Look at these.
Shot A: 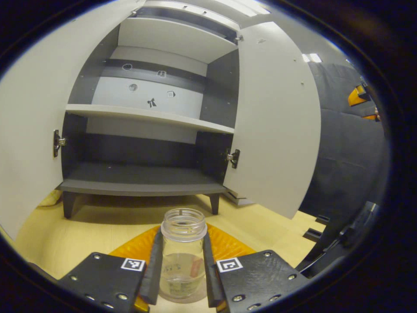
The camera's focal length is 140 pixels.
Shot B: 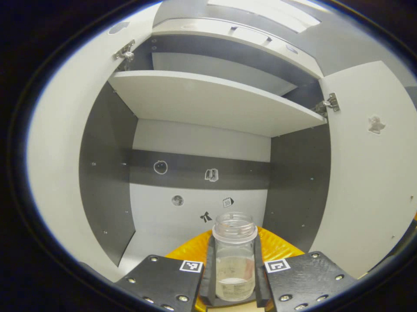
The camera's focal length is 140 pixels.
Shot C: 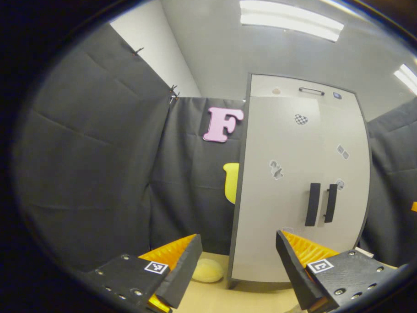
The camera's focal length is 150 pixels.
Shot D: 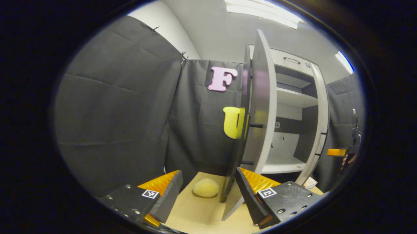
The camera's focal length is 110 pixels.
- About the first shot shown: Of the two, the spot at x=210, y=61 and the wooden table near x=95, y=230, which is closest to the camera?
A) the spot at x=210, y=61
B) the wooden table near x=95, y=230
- B
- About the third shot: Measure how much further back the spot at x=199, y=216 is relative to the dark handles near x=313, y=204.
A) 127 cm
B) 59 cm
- B
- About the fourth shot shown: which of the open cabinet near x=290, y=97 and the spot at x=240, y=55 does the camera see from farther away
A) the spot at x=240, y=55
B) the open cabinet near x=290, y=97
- A
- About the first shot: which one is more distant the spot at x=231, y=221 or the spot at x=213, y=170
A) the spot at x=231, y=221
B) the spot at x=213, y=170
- B
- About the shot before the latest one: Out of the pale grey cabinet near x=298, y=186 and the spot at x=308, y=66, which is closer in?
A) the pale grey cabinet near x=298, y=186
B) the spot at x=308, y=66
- A
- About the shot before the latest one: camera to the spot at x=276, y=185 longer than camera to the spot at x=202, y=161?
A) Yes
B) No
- B
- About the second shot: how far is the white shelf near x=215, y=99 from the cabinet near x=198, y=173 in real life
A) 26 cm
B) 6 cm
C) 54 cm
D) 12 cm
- A
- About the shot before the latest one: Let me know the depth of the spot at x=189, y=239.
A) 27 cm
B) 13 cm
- B
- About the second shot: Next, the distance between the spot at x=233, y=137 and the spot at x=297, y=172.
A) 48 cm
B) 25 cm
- B
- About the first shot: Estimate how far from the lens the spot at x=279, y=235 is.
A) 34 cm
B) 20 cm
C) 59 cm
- A
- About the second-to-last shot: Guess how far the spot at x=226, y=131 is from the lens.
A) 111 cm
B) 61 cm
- A
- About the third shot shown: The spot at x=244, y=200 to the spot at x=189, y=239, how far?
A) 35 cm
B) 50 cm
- A
